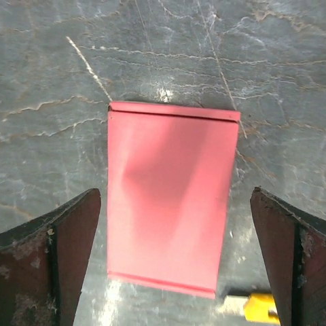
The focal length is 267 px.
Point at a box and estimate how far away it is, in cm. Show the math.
Location: (170, 197)
Opposite edges: (108, 190), (227, 205)
Span in the image = sqrt((227 - 108)**2 + (205 - 190)**2) = 120 px
Real span ~ 7.9 cm
Distance = focal length * real span / span in the image = 267 * 7.9 / 120 = 17.6 cm
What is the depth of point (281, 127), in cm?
17.3
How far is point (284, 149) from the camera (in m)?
0.18
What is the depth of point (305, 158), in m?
0.17
